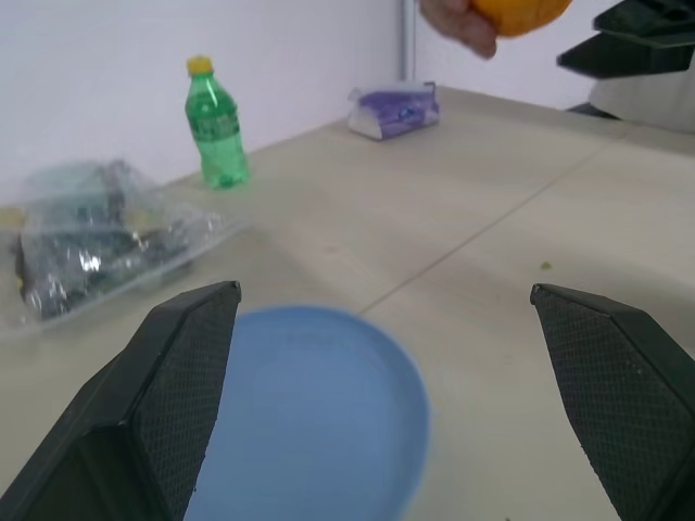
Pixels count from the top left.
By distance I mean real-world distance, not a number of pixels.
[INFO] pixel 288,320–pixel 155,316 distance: 28 cm
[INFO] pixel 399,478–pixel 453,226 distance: 30 cm
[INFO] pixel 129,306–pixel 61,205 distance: 15 cm
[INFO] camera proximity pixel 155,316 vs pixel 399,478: Pixel 155,316
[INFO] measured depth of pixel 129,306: 40 cm
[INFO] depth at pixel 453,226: 47 cm
